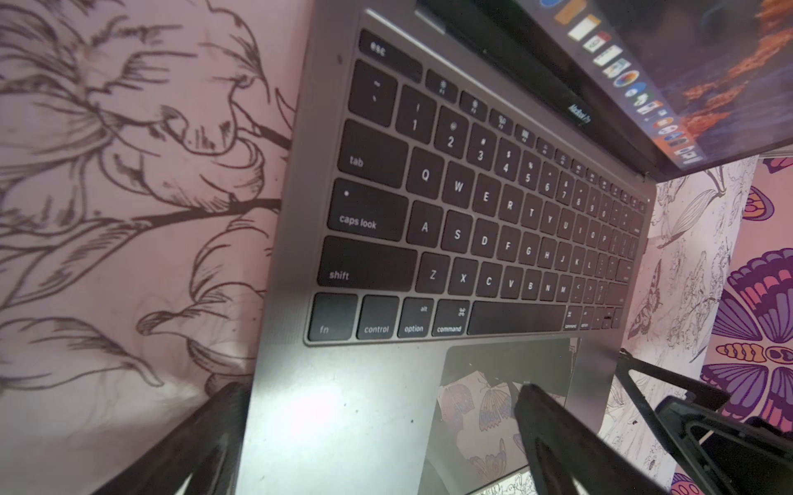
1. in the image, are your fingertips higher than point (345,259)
No.
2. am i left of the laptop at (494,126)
Yes.
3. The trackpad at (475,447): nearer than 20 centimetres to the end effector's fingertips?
Yes.
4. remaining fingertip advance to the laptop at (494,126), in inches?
2.7 inches.
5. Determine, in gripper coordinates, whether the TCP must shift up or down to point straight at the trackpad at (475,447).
Down.
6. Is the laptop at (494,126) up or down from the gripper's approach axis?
Up.
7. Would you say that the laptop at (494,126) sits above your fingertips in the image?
Yes.
